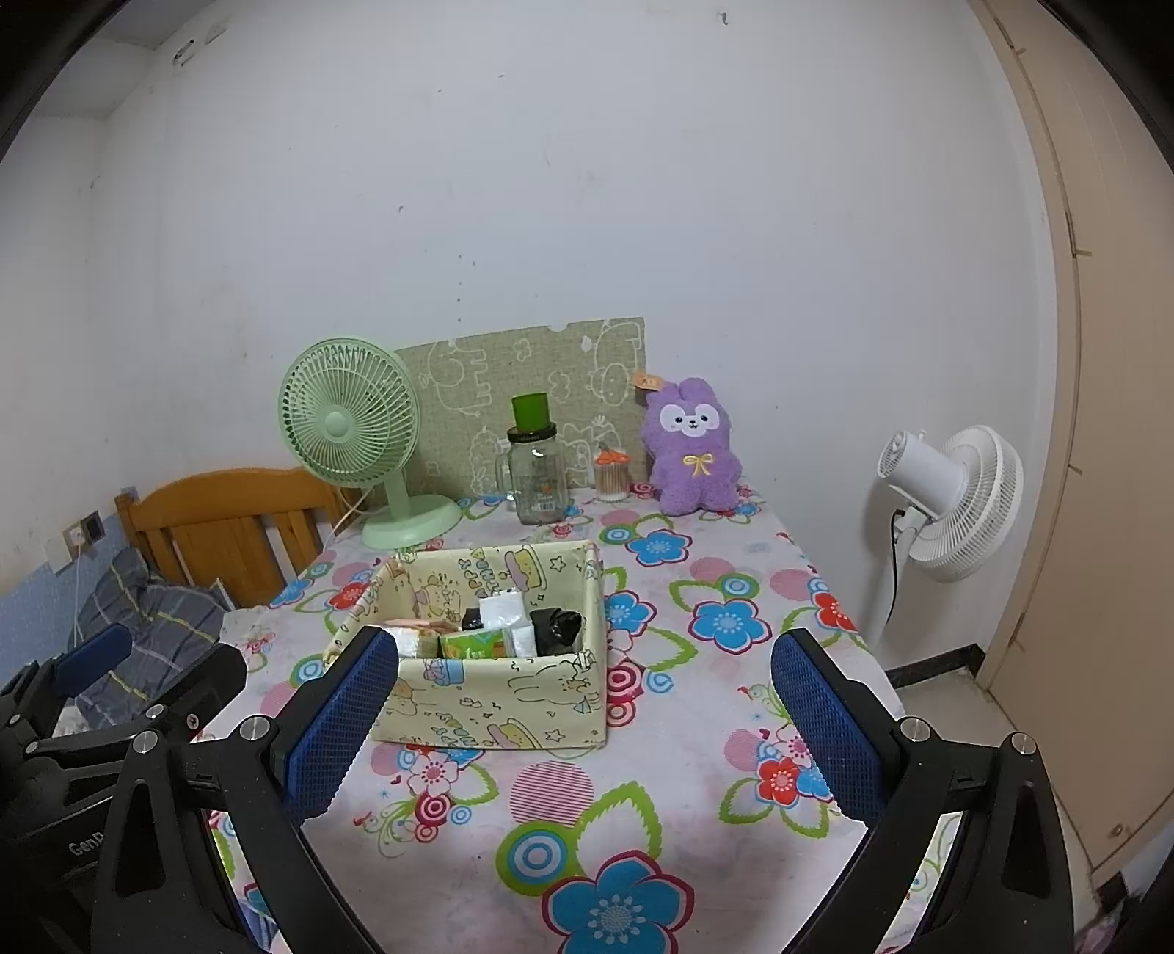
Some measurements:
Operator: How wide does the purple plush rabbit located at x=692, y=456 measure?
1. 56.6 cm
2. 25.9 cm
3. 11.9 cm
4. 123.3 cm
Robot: 3
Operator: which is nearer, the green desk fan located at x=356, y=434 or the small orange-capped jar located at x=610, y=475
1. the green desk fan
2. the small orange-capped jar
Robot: 1
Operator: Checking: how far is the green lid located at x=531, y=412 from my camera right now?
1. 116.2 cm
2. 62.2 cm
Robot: 2
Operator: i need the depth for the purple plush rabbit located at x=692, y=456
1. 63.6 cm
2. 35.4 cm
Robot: 1
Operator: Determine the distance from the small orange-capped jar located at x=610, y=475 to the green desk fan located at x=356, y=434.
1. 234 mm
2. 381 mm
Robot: 2
